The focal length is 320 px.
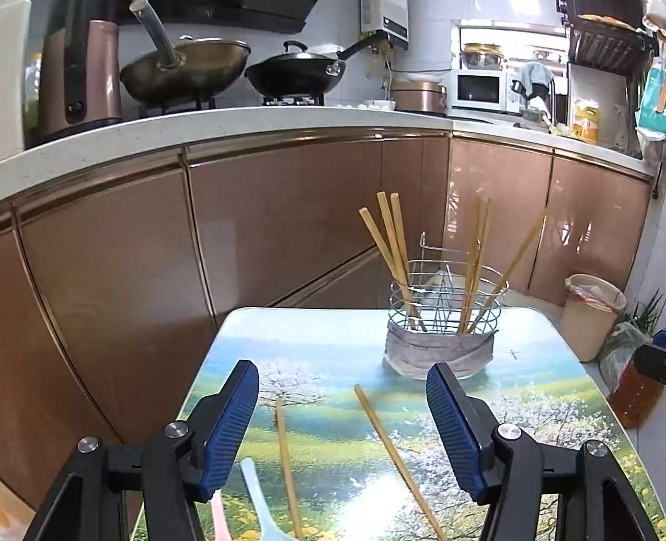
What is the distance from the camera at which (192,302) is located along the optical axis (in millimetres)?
486

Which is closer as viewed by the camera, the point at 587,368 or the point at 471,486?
the point at 471,486

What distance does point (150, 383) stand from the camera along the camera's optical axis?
44.2cm

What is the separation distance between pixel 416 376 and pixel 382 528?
0.20 metres

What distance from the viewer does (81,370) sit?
33.8 cm

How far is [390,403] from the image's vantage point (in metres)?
0.37

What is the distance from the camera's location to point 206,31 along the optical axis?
801 millimetres

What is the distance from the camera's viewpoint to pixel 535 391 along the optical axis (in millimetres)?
357

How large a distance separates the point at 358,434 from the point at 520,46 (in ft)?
6.75

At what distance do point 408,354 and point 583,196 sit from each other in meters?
1.11

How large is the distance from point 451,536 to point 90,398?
49.8cm

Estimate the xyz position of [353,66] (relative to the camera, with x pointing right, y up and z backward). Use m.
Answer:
(0.097, 1.067, -1.437)

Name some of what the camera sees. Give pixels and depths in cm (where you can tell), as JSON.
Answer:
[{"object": "wire basket", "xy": [445, 300]}, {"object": "desk", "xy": [571, 395], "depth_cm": 33.6}]

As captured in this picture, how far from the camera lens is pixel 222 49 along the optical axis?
528 mm

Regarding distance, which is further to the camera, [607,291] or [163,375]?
[607,291]

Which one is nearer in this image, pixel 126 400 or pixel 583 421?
pixel 583 421

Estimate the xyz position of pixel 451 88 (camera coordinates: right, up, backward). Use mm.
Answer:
(673, 1057, -1552)

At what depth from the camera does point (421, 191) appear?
43.13 inches
